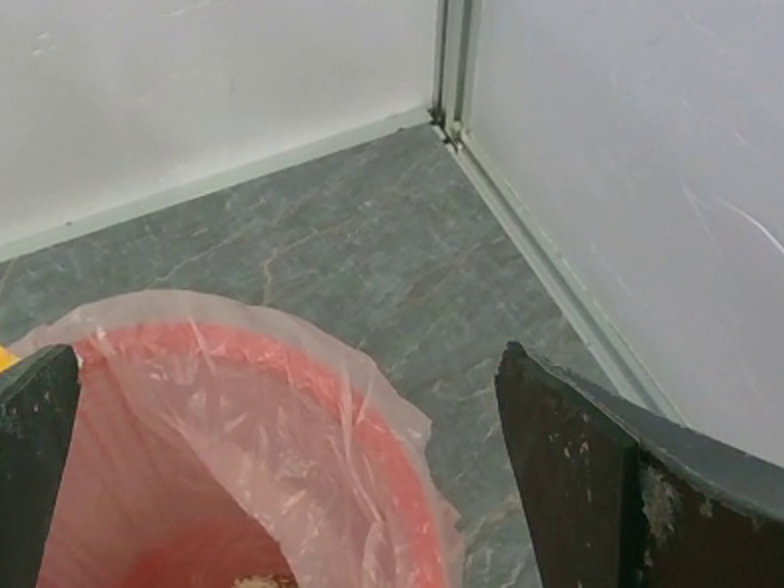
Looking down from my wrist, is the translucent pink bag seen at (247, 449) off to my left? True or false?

True

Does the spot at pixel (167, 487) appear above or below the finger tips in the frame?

Below

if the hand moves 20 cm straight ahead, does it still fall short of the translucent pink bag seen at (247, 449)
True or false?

False

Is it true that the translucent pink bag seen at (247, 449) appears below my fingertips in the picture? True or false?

True

